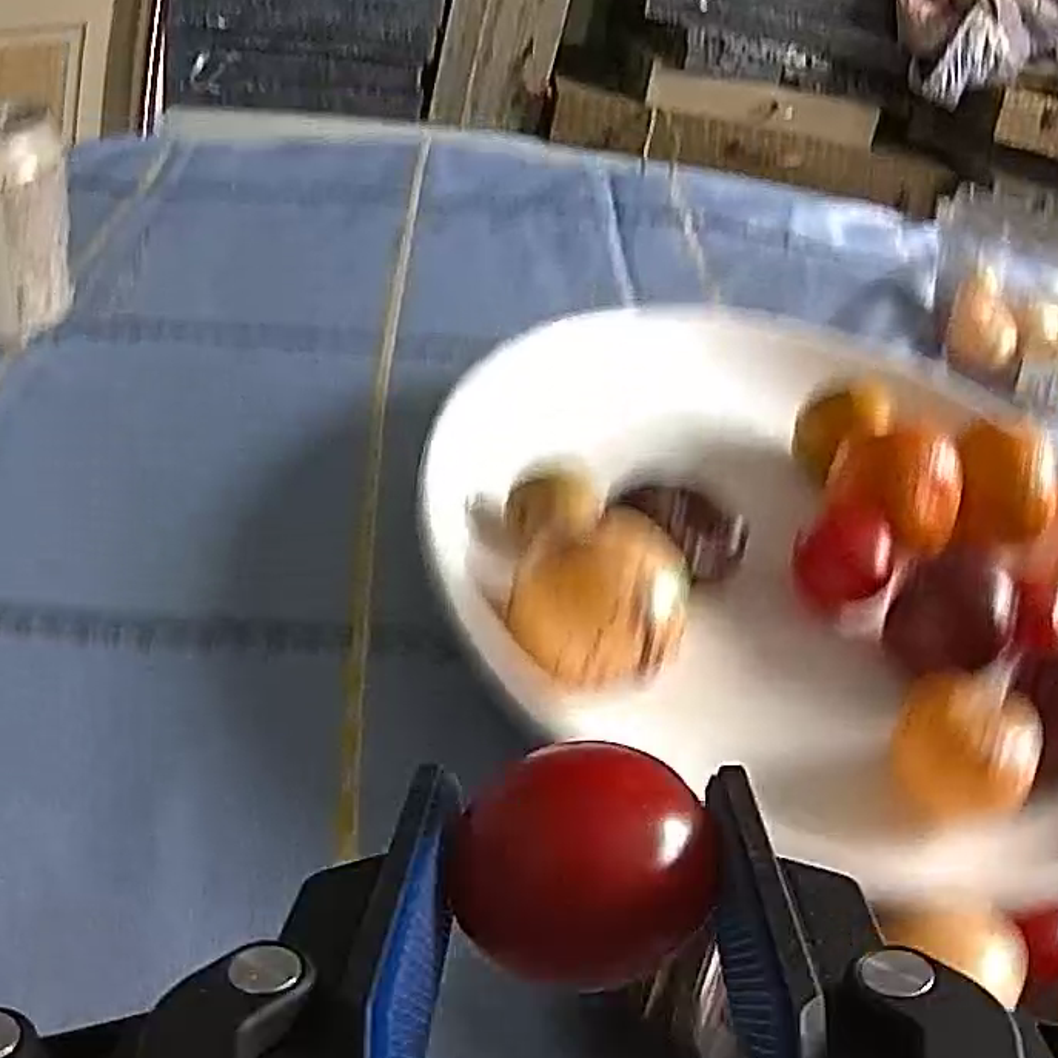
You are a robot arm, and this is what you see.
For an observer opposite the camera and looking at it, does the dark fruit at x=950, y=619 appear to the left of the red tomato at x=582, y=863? yes
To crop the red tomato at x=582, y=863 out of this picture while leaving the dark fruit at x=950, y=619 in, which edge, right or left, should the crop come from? left
